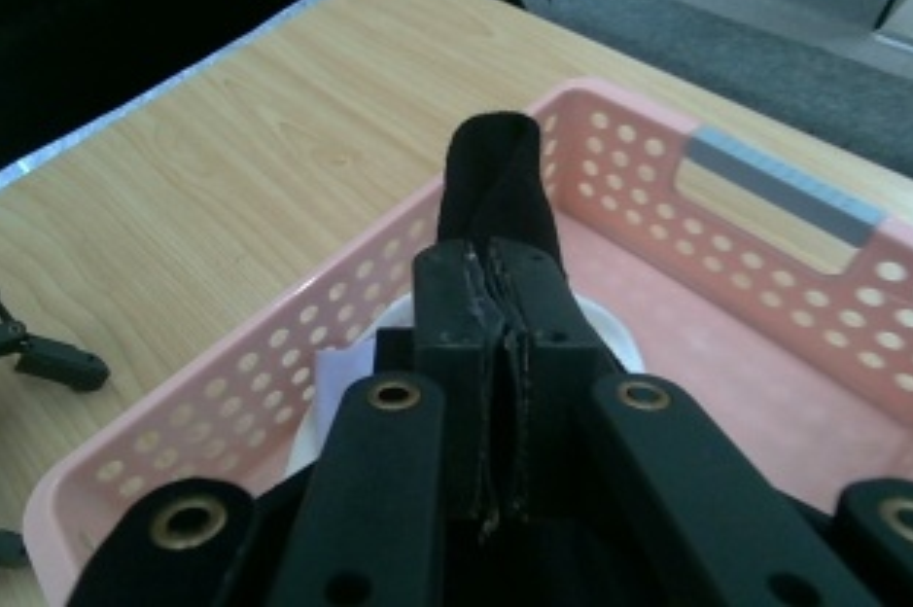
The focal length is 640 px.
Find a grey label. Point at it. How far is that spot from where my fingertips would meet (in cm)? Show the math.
Where the fingertips would meet: at (472, 293), depth ≈ 11.2 cm
Grey label: at (786, 185), depth ≈ 25.5 cm
Ahead = object depth − fingertip depth = 25.5 − 11.2 = 14.3 cm
Right of the fingertips ≈ 13.8 cm
Down from the fingertips ≈ -3.5 cm
Total distance = √(ahead² + right² + down²) = √(14.3² + 13.8² + (-3.5)²) = 20.2 cm
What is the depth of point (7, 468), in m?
0.30
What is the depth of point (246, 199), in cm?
39.6
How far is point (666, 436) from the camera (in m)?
0.06
